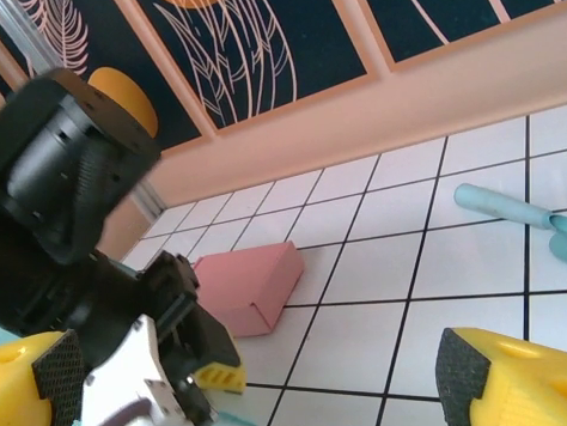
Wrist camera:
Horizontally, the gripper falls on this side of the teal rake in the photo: left
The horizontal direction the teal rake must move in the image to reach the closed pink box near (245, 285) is left.
